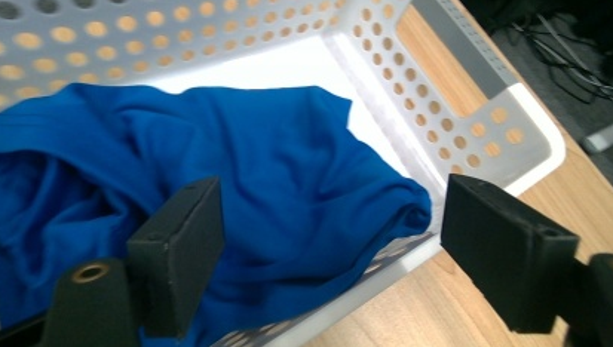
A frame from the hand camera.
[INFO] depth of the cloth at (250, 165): 15.6 cm
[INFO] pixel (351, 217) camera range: 11.8 cm
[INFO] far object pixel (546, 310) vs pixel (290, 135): Pixel (290, 135)
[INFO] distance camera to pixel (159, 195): 11.8 cm
